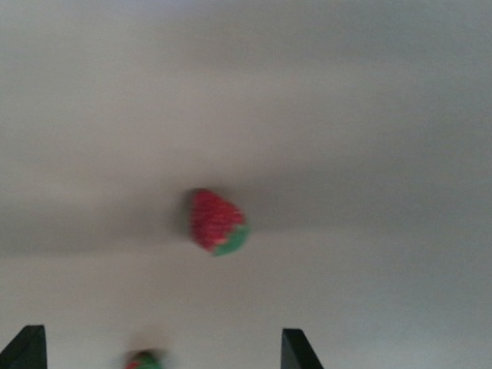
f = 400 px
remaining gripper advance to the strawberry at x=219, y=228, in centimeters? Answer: It's 6.9 centimeters.
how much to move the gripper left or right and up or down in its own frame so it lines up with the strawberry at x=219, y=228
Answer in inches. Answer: Move 1.0 inches right and 1.2 inches up.
